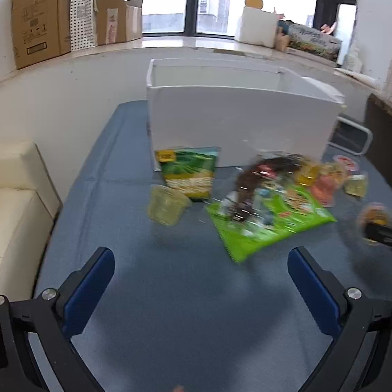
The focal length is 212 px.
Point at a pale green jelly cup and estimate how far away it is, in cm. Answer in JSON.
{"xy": [167, 207], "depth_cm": 21.7}
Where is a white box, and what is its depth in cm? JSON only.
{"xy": [241, 129], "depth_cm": 26.0}
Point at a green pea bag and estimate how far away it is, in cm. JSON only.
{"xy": [190, 173], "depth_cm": 23.1}
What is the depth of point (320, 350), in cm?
12.6
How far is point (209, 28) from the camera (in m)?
0.856
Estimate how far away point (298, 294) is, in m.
0.171
